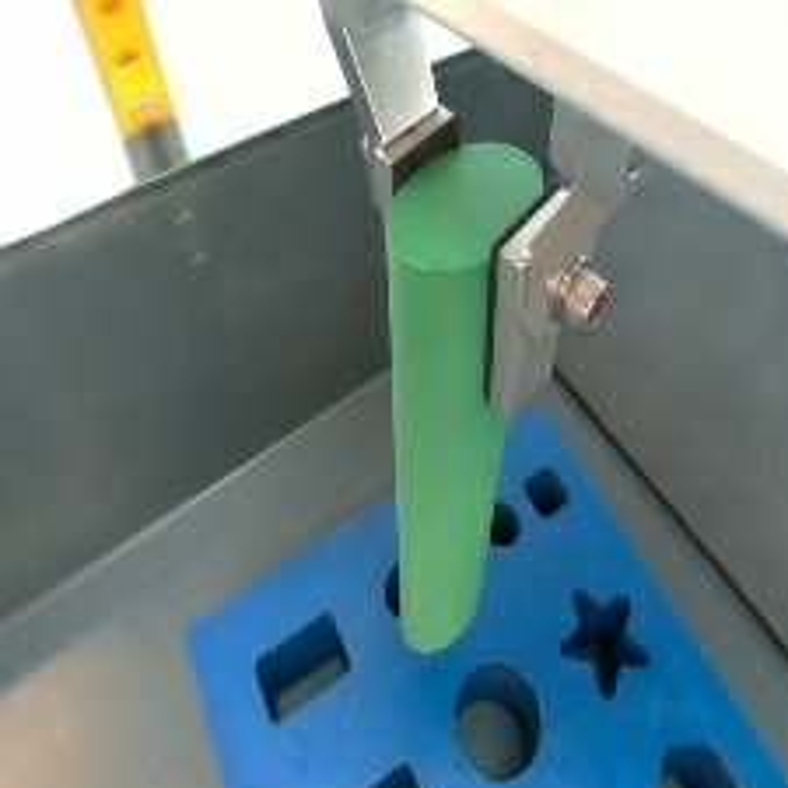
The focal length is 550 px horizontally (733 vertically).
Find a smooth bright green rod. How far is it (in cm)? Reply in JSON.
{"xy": [443, 225], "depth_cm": 11.6}
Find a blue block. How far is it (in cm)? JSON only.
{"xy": [376, 733], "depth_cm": 26.0}
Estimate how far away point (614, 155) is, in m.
0.095
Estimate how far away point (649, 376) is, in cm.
38.2
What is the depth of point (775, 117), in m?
0.063
